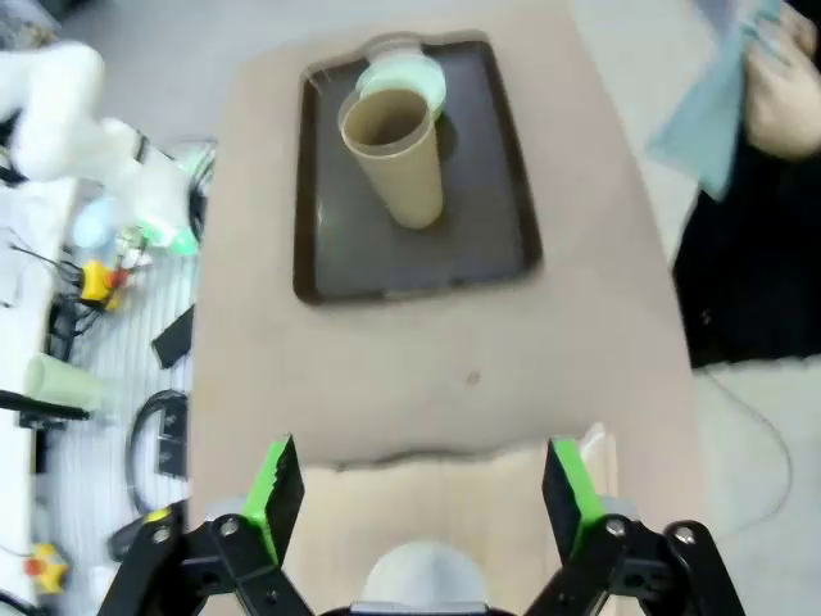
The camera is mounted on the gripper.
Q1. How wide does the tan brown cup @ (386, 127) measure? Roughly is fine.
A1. 7 cm

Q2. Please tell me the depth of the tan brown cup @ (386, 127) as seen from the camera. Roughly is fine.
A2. 46 cm

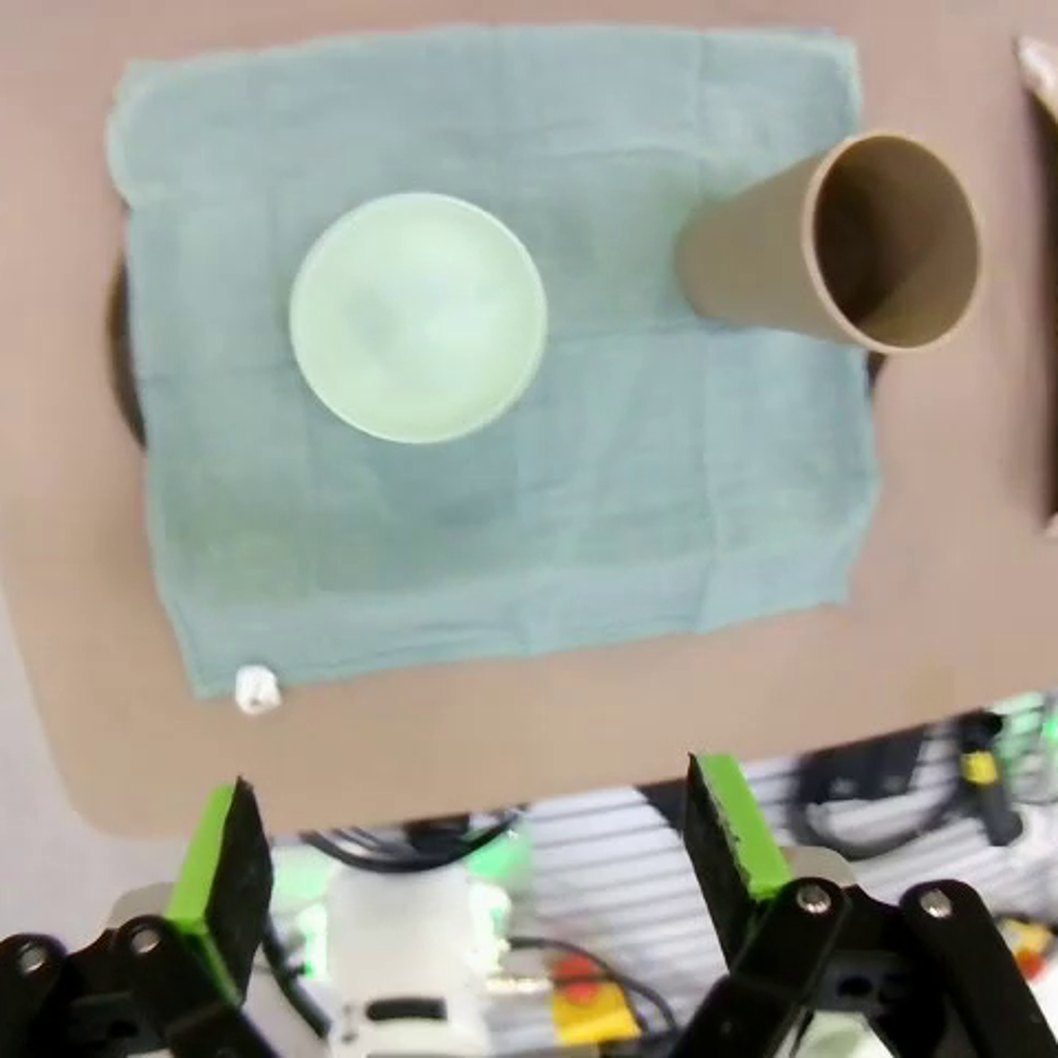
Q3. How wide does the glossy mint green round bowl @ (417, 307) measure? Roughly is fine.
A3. 12 cm

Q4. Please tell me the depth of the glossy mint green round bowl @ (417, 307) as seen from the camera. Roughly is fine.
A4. 36 cm

